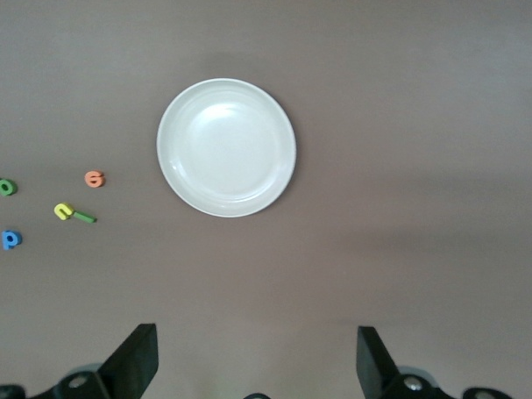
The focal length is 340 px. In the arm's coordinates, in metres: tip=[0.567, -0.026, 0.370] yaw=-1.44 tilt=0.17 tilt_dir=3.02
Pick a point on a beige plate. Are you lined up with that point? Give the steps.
Beige plate: pixel (226, 147)
Going straight down, the gripper lands at: (282, 185)
Gap right in the picture ~ -0.084 m
Gap up in the picture ~ 0.053 m
Picture right, in the arm's axes = (cos(yaw), sin(yaw)) = (cos(-1.44), sin(-1.44)) = (0.130, -0.991)
Picture up, in the arm's axes = (-sin(yaw), cos(yaw)) = (0.991, 0.130)
Move = gap right * picture right + gap up * picture up = -0.084 * (0.130, -0.991) + 0.053 * (0.991, 0.130) = (0.042, 0.090) m
Target = tip + move = (0.567, -0.026) + (0.042, 0.090) = (0.609, 0.064) m
Length of the move = sqrt(0.042**2 + 0.090**2) = 0.099 m
Lined up (within 0.02 m)? 0.099 >= 0.02, so no
